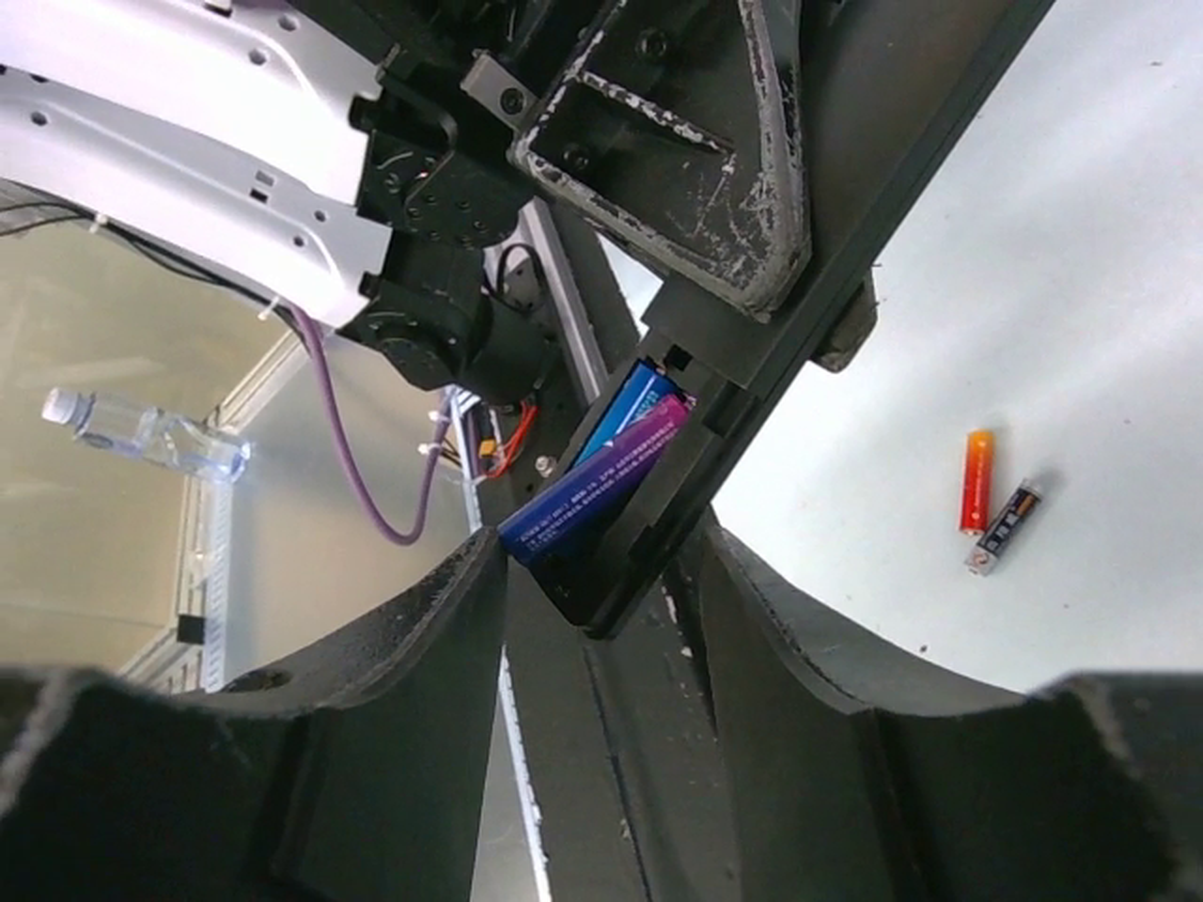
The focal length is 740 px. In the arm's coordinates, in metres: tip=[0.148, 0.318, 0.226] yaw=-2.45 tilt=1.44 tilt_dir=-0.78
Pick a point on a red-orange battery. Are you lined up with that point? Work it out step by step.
Red-orange battery: pixel (976, 482)
Going straight down, the gripper lands at: (603, 539)
Gap right in the picture ≈ 0.039 m
Gap up in the picture ≈ 0.078 m
Picture right, in the arm's axes = (cos(yaw), sin(yaw)) = (cos(-2.45), sin(-2.45)) = (-0.770, -0.638)
Picture up, in the arm's axes = (-sin(yaw), cos(yaw)) = (0.638, -0.770)
Move = gap right × picture right + gap up × picture up = 0.039 × (-0.770, -0.638) + 0.078 × (0.638, -0.770) = (0.020, -0.085) m
Goal = tip + move = (0.148, 0.318) + (0.020, -0.085) = (0.168, 0.233) m
Length of the move = √(0.020² + (-0.085)²) = 0.087 m
Lined up (within 0.02 m)? 0.087 ≥ 0.02, so no
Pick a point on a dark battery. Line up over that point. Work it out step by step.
Dark battery: pixel (1006, 528)
Going straight down, the gripper lands at: (603, 539)
Gap right in the picture ≈ 0.045 m
Gap up in the picture ≈ 0.055 m
Picture right, in the arm's axes = (cos(yaw), sin(yaw)) = (cos(-2.45), sin(-2.45)) = (-0.770, -0.638)
Picture up, in the arm's axes = (-sin(yaw), cos(yaw)) = (0.638, -0.770)
Move = gap right × picture right + gap up × picture up = 0.045 × (-0.770, -0.638) + 0.055 × (0.638, -0.770) = (0.000, -0.071) m
Goal = tip + move = (0.148, 0.318) + (0.000, -0.071) = (0.148, 0.247) m
Length of the move = √(0.000² + (-0.071)²) = 0.071 m
Lined up already (within 0.02 m)? 0.071 ≥ 0.02, so no
